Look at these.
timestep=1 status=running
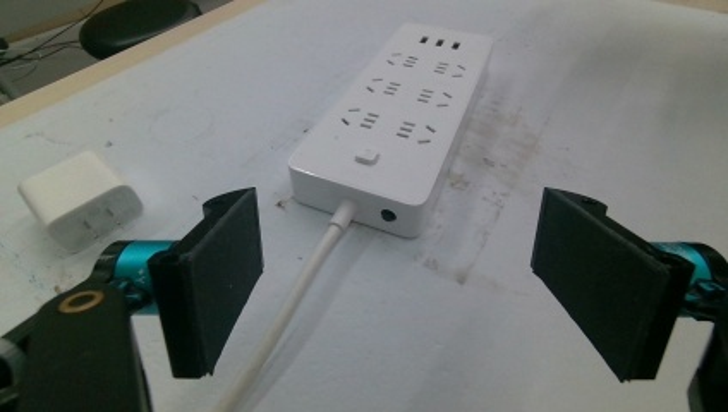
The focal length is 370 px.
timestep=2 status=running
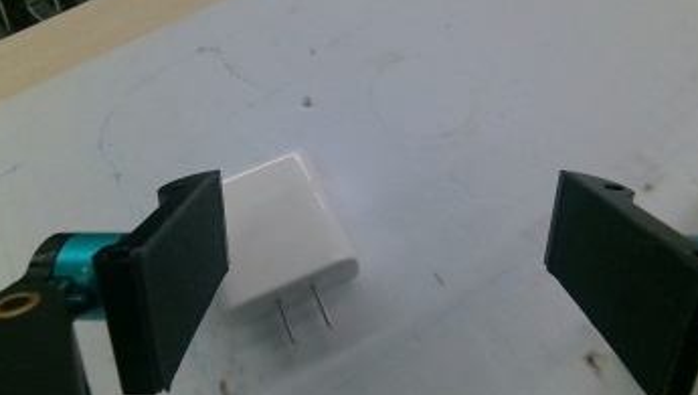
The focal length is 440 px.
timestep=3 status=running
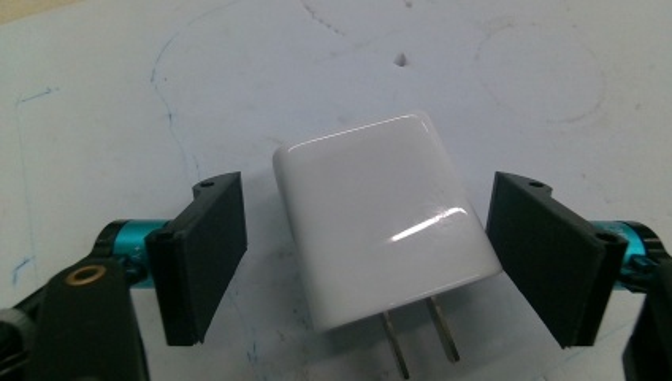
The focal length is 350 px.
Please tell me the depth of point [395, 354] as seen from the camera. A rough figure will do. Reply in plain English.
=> It's roughly 0.10 m from the lens.
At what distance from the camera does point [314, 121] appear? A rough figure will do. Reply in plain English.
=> Estimated at 0.13 m.
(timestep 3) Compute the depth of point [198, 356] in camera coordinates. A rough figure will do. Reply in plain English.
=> Maybe 0.10 m.
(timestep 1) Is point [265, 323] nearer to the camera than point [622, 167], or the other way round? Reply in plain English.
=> I'd say point [265, 323].
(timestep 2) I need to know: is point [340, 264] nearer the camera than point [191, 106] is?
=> yes
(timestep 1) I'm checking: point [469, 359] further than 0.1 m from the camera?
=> yes
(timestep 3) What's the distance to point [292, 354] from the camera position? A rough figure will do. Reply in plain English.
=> Estimated at 0.10 m.
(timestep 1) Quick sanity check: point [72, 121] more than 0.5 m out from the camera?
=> no
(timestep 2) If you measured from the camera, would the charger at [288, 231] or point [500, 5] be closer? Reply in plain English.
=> It's the charger at [288, 231].
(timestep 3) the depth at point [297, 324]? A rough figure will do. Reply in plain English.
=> It's roughly 0.10 m from the lens.
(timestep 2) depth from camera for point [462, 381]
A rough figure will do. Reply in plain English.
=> Looks like 0.15 m.
